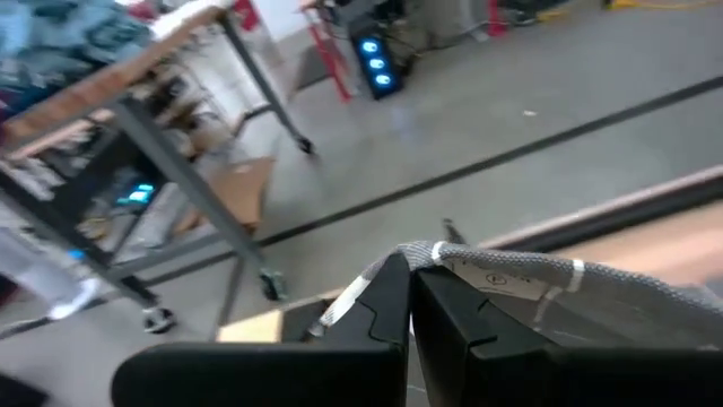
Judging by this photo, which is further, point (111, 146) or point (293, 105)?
point (293, 105)

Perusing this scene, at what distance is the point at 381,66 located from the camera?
2.569 metres

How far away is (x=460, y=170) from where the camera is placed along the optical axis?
175.4 cm

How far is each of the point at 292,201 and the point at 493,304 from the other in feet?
6.859

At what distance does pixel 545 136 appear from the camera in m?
1.701

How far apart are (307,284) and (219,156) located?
86.5 centimetres

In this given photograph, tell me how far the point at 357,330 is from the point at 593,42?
2.703m

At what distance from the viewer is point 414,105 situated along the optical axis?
242.3 cm

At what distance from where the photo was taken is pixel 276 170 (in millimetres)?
2482

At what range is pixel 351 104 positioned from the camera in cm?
281.9

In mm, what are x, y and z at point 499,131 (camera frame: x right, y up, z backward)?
(692, 389, -1865)

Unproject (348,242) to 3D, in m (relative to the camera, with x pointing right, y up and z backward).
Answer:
(-0.073, -0.158, -1.671)

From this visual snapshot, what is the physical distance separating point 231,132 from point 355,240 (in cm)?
91.4

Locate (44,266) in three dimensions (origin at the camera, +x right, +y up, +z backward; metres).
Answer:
(-1.919, -0.351, -2.167)

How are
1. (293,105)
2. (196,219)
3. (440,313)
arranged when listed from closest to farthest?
(440,313)
(196,219)
(293,105)

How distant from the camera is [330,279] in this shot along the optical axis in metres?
1.541

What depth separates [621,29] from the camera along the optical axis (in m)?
2.145

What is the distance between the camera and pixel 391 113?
2.460 metres

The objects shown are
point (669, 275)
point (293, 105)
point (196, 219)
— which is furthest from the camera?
point (293, 105)

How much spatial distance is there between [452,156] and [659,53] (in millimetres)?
1174

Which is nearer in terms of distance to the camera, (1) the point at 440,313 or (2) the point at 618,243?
(1) the point at 440,313

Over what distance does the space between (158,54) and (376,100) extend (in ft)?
5.811

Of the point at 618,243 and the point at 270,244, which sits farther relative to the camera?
the point at 270,244
